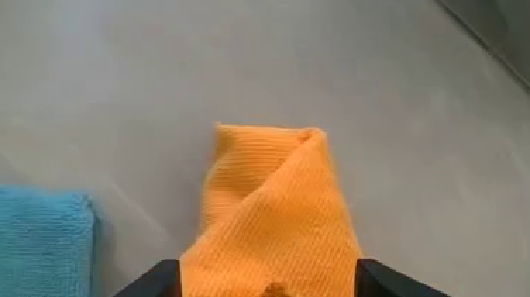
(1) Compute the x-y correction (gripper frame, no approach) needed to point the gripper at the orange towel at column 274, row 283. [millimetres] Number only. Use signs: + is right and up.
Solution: 5, -30
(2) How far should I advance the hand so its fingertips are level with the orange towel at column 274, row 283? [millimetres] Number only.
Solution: 50
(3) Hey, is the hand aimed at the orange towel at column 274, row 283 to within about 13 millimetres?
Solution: no
